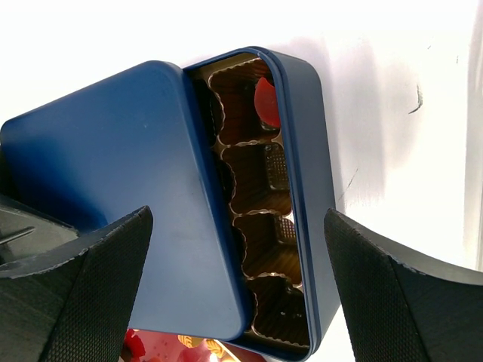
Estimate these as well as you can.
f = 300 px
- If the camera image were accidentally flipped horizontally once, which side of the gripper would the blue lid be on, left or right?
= right
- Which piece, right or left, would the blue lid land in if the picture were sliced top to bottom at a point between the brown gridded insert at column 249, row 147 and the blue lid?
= left
